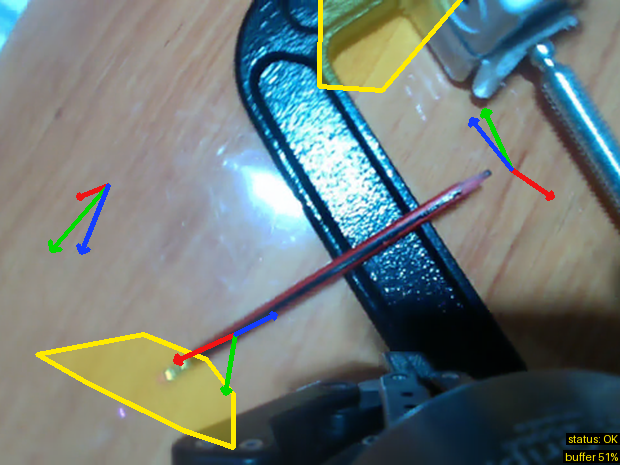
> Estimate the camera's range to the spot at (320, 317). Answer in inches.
10.9
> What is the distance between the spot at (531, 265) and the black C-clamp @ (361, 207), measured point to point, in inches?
3.4
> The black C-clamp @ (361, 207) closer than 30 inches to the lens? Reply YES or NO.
YES
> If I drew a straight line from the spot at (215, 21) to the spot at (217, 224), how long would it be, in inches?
3.9
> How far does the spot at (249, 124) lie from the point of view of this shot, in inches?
11.2
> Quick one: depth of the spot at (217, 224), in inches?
11.1
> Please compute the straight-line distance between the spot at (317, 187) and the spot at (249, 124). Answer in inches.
1.9
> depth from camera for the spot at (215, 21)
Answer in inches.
11.3
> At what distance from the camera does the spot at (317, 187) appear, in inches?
10.6
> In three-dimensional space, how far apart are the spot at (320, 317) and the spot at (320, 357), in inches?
0.7
